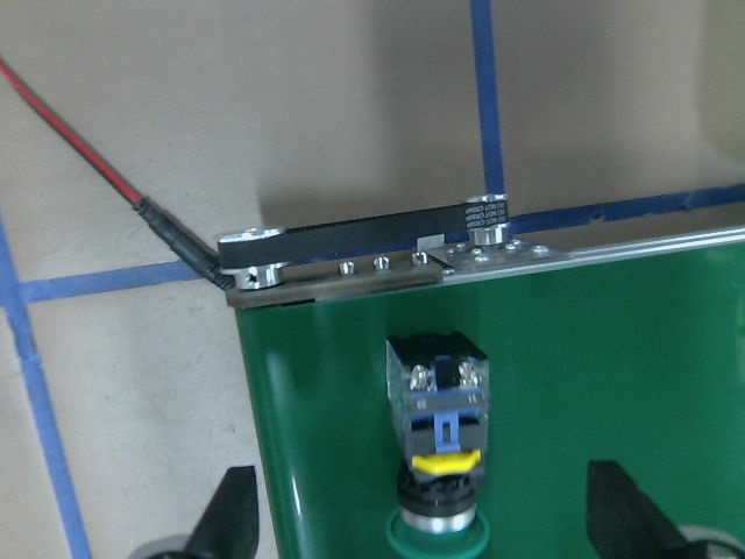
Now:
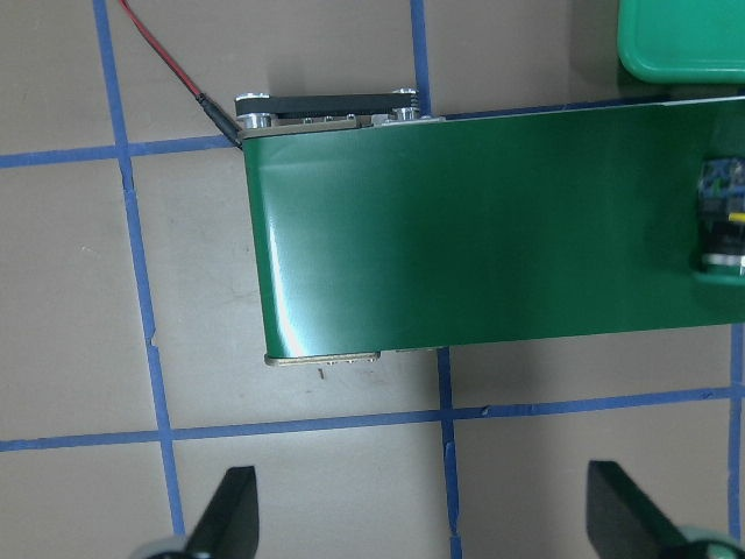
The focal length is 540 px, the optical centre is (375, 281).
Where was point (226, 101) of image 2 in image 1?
[185, 209]
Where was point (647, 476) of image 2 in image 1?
out of view
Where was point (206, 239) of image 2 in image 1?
[165, 420]
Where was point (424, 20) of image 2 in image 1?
[493, 74]
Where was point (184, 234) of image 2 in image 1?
[128, 416]
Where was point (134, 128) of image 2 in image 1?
[28, 258]
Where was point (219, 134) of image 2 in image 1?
[176, 260]
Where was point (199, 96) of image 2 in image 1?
[139, 203]
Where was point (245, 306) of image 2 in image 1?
hidden
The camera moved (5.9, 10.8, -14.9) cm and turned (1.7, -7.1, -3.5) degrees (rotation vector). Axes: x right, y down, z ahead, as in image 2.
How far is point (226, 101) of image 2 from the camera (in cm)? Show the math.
In image 1: (185, 209)
Lens distortion: small
With the camera's turn undone = (185, 209) rotated by (-1.7, 7.1, 3.5) degrees = (262, 218)
Shift in y = 218 - 101 = 117 px
Pixels from centre = 218 - 281 = -63 px
Depth = (focal length * move down - pixels from centre * move ahead) / shift = (540 * 10.8 - (-63) * (-14.9)) / 117 = (5832 - 938.7) / 117 = 4893.3 / 117 = 41.8 cm
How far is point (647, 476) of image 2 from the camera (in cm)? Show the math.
In image 1: out of view, so can't triangulate
Estimated depth ≈ 45.9 cm
